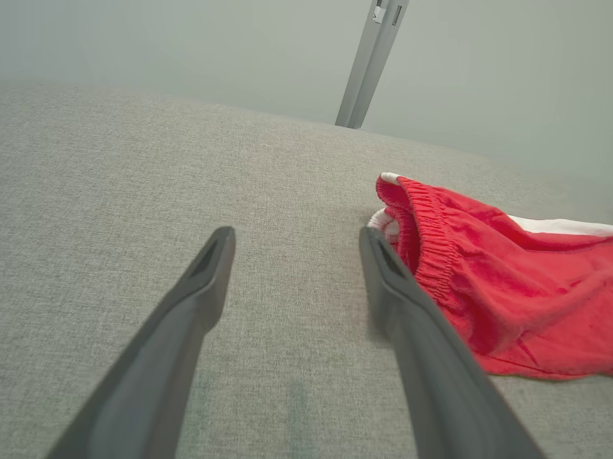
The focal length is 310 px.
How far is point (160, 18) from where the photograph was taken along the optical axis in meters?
0.531

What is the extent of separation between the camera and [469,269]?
18.7 centimetres

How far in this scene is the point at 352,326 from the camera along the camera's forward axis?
0.182 metres

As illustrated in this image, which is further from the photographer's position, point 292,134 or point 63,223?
point 292,134

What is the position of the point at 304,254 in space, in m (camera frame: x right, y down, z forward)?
(-0.002, 0.017, 0.210)

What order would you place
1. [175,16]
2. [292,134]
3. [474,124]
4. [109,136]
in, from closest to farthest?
[109,136] < [292,134] < [175,16] < [474,124]

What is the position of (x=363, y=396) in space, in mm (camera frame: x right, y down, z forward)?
(28, 83, 159)

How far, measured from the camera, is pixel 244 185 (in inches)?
9.72

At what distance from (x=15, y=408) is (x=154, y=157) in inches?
7.32

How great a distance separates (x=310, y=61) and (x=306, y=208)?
1.585 ft

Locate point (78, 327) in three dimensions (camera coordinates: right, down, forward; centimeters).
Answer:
(-11.0, 4.8, 14.3)

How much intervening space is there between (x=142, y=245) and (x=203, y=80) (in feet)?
1.773

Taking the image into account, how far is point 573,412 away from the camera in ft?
0.595

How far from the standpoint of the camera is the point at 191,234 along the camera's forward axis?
0.198 m

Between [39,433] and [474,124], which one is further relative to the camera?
[474,124]

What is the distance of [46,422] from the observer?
0.118 metres

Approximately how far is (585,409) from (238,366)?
7.88 inches

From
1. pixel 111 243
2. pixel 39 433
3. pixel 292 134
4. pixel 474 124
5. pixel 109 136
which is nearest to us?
pixel 39 433

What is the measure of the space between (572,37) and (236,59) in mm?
675

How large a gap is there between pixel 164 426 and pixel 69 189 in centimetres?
20.5

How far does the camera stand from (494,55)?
2.088ft

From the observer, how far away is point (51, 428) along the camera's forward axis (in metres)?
0.117

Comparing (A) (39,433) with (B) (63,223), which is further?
(B) (63,223)
